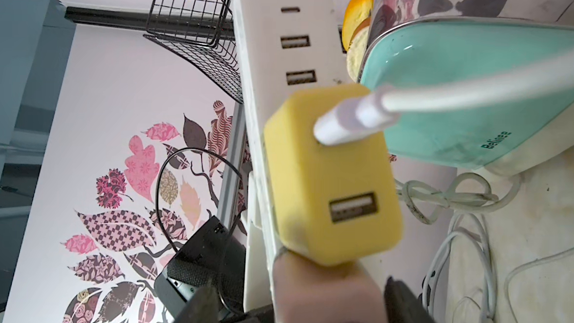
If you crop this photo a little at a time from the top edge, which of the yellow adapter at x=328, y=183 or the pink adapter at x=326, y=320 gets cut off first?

the yellow adapter

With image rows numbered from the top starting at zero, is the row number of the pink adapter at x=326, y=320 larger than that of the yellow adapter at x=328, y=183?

yes

